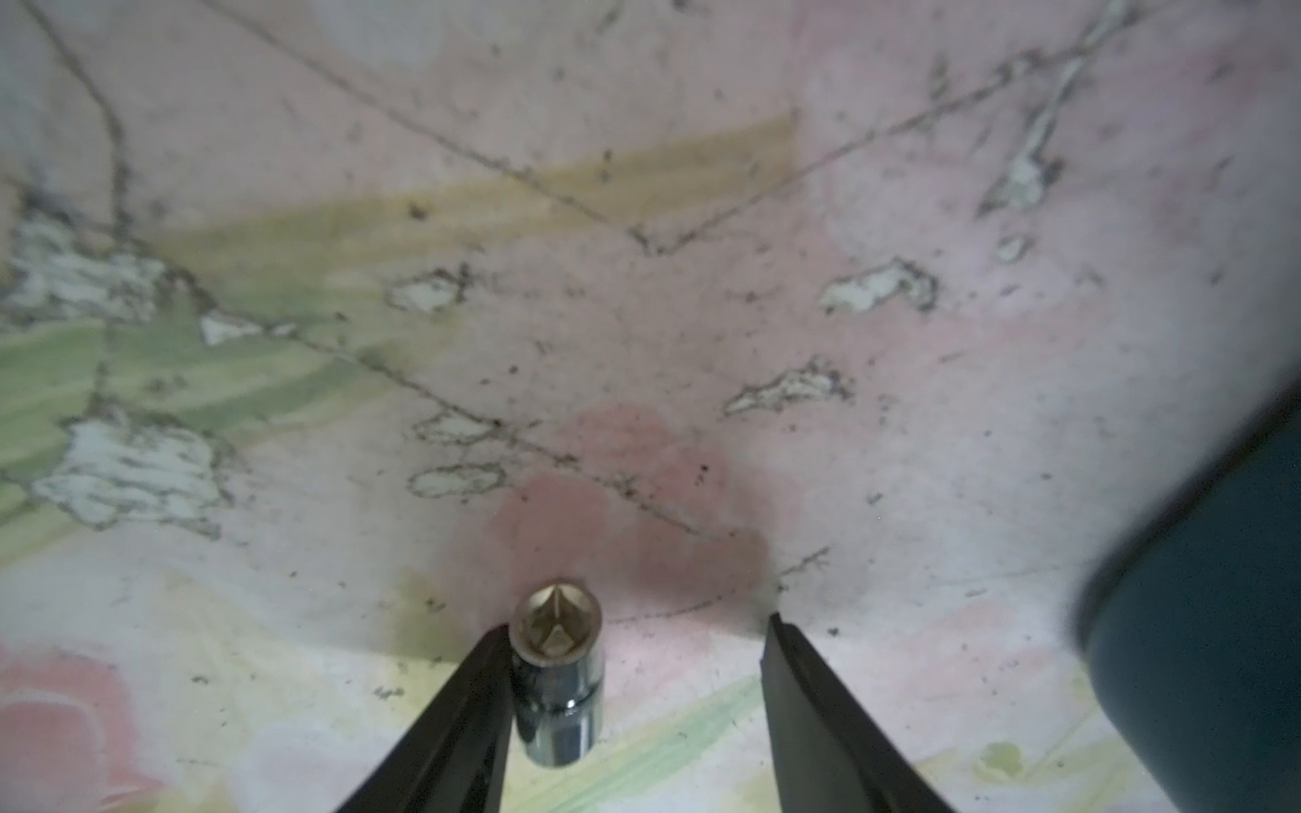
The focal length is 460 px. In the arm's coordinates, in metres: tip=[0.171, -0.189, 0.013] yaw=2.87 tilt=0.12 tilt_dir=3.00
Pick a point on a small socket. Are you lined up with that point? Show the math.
Small socket: at (558, 664)
Where the gripper would land: (639, 635)
Gap right in the picture ≈ -0.017 m
Gap up in the picture ≈ 0.011 m (measured parallel to the ground, though from here the point appears below the landing spot)
Picture right, in the arm's axes = (cos(yaw), sin(yaw)) = (cos(2.87), sin(2.87)) = (-0.963, 0.268)
Picture up, in the arm's axes = (-sin(yaw), cos(yaw)) = (-0.268, -0.963)
Move = gap right × picture right + gap up × picture up = -0.017 × (-0.963, 0.268) + 0.011 × (-0.268, -0.963) = (0.013, -0.015) m
Target = tip + move = (0.171, -0.189) + (0.013, -0.015) = (0.184, -0.204) m
Length of the move = √(0.013² + (-0.015)²) = 0.01985 m
Lined up (within 0.02 m)? 0.01985 < 0.02, so yes
